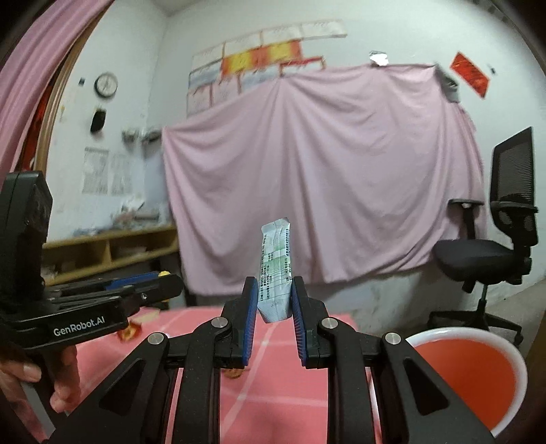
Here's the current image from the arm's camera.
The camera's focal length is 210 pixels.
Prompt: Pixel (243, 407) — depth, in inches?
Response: The depth is 6 inches.

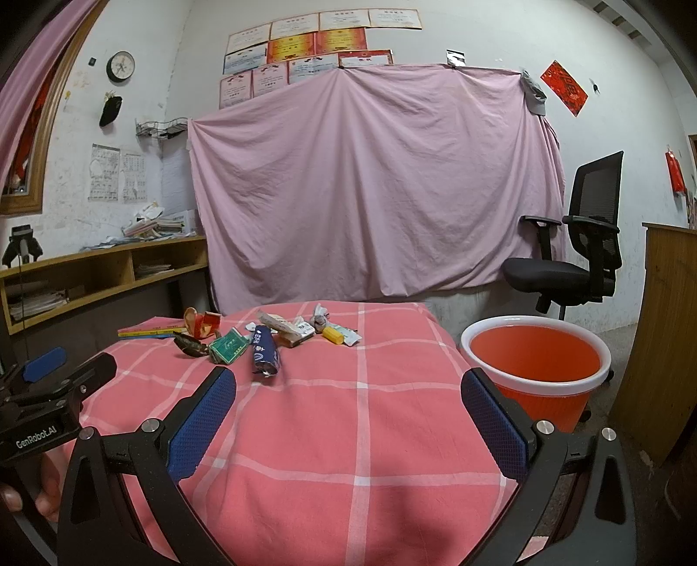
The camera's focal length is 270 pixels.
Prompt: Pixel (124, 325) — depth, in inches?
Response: The depth is 37 inches.

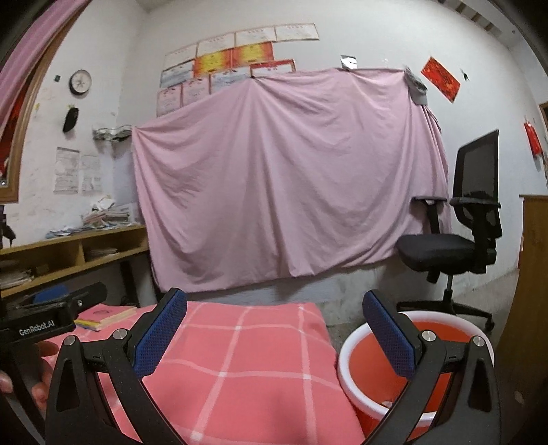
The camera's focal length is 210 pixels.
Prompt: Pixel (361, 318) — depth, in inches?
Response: The depth is 42 inches.

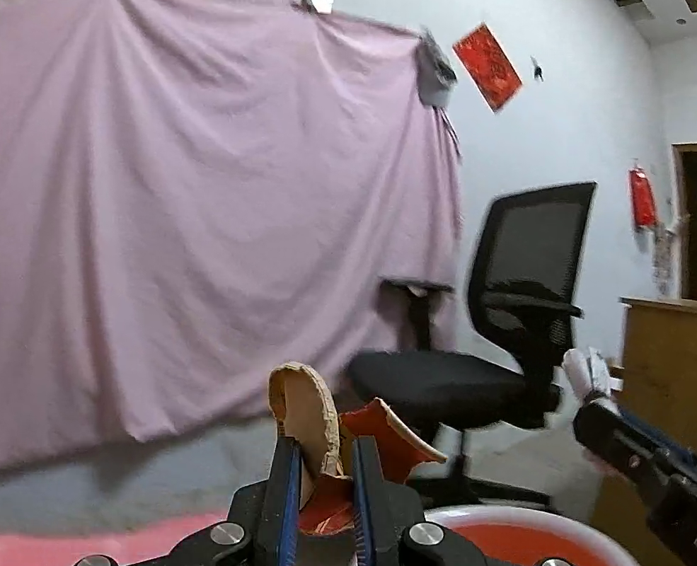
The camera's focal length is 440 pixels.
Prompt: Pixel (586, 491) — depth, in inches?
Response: The depth is 49 inches.

